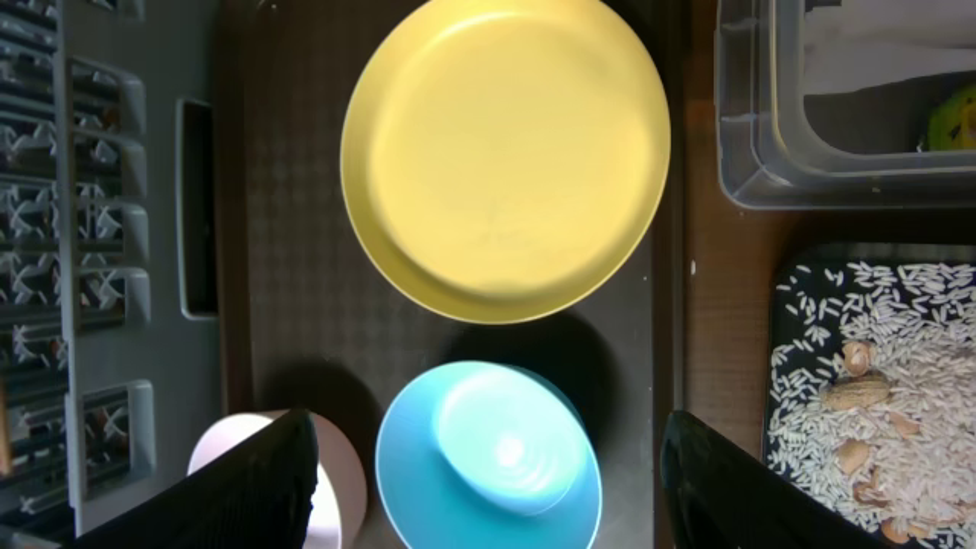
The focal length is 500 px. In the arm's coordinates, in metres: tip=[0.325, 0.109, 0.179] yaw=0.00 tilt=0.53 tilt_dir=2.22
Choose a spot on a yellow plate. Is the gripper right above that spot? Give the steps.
Yellow plate: pixel (507, 131)
Where the gripper would land: (598, 331)
Gap right in the image ~ -0.050 m
Gap up in the image ~ 0.110 m
Image right, in the arm's axes = (cos(yaw), sin(yaw)) = (cos(0.00), sin(0.00)) = (1.000, 0.000)
Image up, in the arm's axes = (-sin(yaw), cos(yaw)) = (0.000, 1.000)
Move = gap right * image right + gap up * image up = -0.050 * (1.000, 0.000) + 0.110 * (0.000, 1.000) = (-0.050, 0.110) m
Goal = tip + move = (0.325, 0.109) + (-0.050, 0.110) = (0.275, 0.219) m
Length of the move = sqrt((-0.050)**2 + 0.110**2) = 0.121 m
Lined up (within 0.02 m)? 0.121 >= 0.02, so no
